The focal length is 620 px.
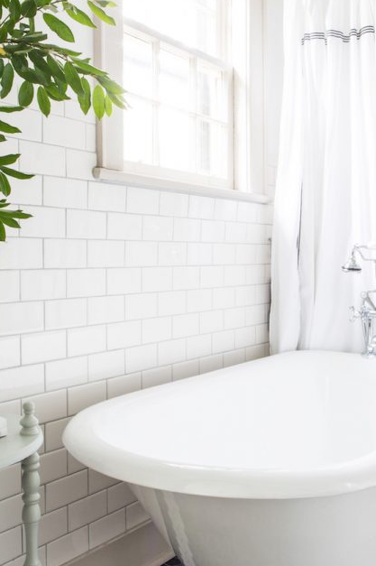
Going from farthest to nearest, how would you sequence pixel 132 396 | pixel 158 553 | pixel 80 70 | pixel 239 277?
1. pixel 239 277
2. pixel 158 553
3. pixel 132 396
4. pixel 80 70

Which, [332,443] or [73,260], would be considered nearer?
[73,260]

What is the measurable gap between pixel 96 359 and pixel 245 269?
105 centimetres

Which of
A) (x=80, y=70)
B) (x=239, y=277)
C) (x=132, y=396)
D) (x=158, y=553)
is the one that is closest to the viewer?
(x=80, y=70)

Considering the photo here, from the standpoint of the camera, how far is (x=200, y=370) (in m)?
2.56

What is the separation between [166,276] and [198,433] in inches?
23.9

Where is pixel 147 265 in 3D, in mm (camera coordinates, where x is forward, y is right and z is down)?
(2247, -149, -63)

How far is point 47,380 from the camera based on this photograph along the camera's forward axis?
1.86 m

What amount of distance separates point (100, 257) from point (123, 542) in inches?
38.9

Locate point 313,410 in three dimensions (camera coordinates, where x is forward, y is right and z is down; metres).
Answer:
(2.56, 0.52, 0.52)

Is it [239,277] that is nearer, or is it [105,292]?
[105,292]

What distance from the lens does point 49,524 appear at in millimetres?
1882

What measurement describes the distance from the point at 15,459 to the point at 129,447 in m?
0.53

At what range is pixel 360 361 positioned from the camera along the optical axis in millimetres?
2660

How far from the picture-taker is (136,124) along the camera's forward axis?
2.42m

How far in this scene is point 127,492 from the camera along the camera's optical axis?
85.9 inches

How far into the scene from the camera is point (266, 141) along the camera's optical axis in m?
2.99

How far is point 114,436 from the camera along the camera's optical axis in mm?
1675

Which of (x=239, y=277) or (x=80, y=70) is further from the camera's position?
(x=239, y=277)

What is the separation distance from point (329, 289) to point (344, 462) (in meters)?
1.60

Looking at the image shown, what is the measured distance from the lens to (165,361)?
92.8 inches

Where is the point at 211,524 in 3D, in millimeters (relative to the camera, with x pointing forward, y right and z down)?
(1434, 54, 555)

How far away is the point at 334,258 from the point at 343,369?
0.52m
